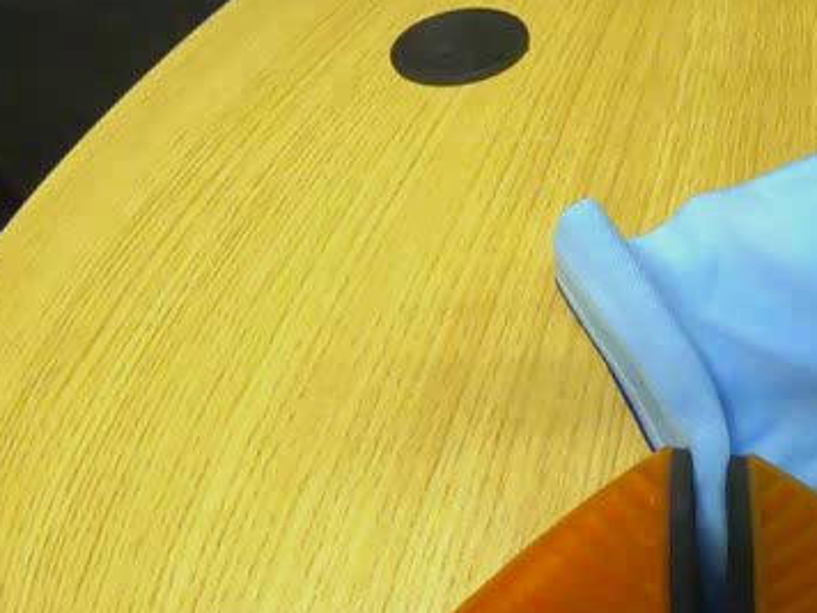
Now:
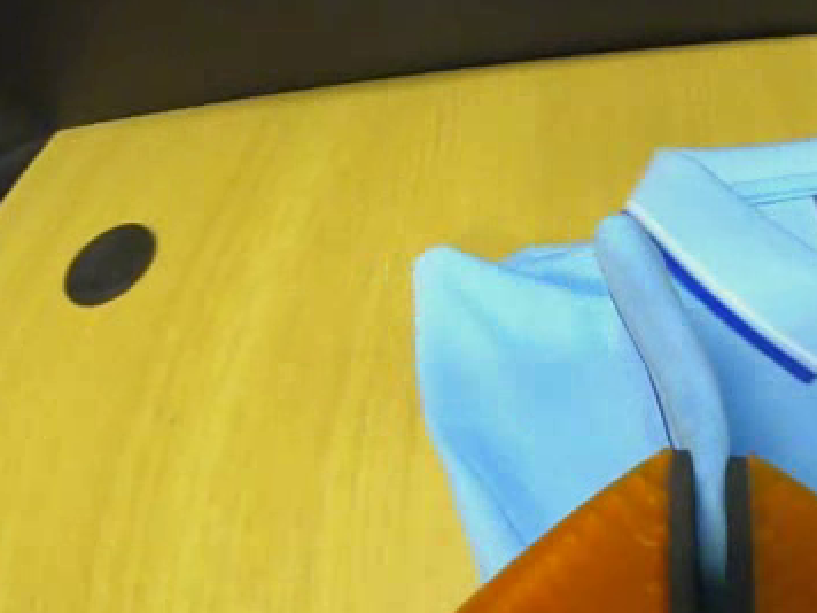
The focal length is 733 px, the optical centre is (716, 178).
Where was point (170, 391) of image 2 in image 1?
[582, 190]
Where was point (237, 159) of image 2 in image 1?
out of view
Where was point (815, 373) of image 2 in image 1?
out of view
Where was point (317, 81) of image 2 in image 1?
out of view
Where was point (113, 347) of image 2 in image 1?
[471, 131]
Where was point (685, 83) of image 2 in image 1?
out of view
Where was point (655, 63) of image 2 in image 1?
out of view
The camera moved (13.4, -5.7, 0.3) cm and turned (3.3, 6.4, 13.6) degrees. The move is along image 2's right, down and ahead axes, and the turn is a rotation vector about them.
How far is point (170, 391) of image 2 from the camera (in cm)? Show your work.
Match in image 1: (582, 190)
Lens distortion: too large to triangulate
Depth ~ 19.3 cm
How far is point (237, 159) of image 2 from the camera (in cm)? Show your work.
Match in image 1: out of view, so can't triangulate
Depth ~ 29.8 cm
